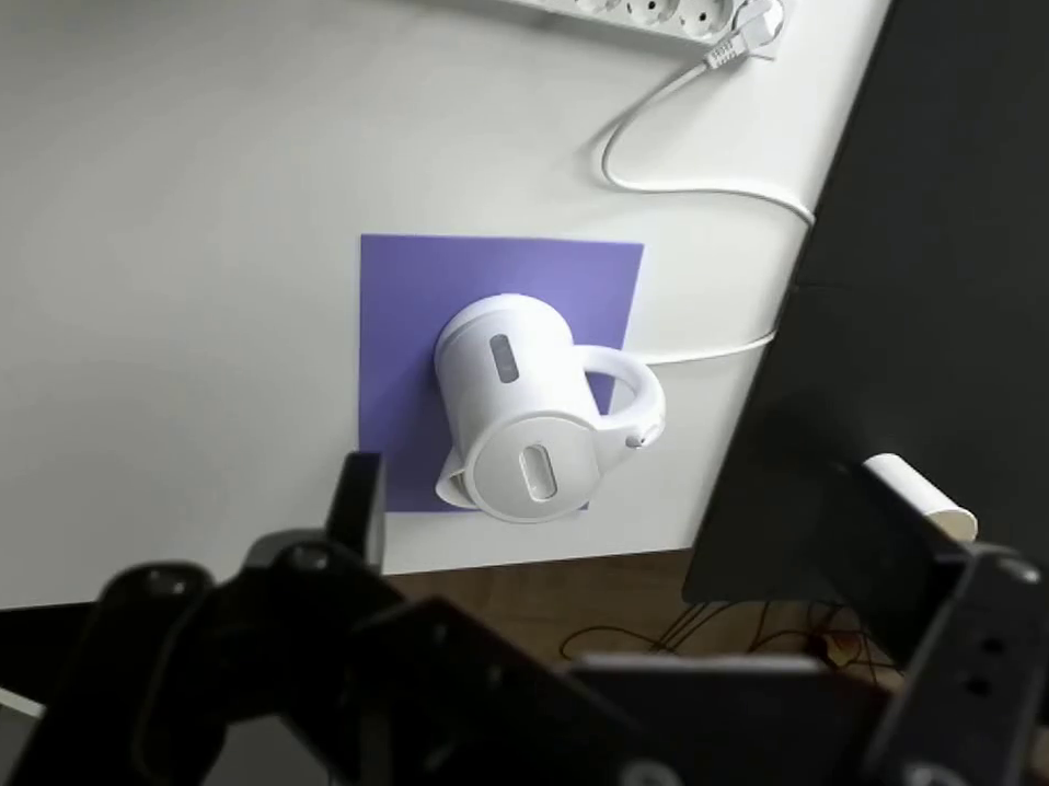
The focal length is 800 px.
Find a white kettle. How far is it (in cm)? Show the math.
Pixel: (539, 444)
Opposite edges: (447, 409), (664, 407)
Apparent size = sqrt((664 - 447)^2 + (409 - 407)^2) = 217 px
Physical size: about 19.2 cm
Depth = focal length * physical size / apparent size = 800 * 19.2 / 217 = 70.8 cm
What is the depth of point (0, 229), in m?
0.670
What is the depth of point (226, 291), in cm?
72.3
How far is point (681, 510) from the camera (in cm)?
94.0
